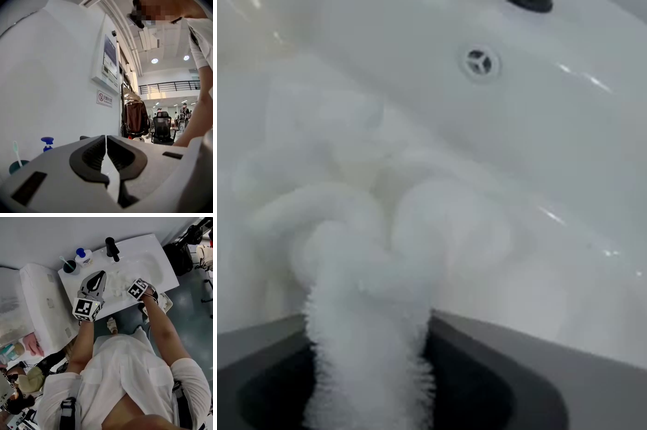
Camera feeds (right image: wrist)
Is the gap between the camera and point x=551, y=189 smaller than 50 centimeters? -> yes
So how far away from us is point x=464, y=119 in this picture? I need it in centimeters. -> From the lens, point x=464, y=119 is about 21.7 centimeters away.
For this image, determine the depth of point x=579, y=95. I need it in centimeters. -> Point x=579, y=95 sits 16.2 centimeters from the camera.
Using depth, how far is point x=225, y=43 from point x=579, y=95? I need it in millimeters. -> Taking depth into account, point x=225, y=43 and point x=579, y=95 are 305 millimeters apart.
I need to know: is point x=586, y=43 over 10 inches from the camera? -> no
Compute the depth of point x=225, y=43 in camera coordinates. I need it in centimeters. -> The distance between the lens and point x=225, y=43 is 18.8 centimeters.
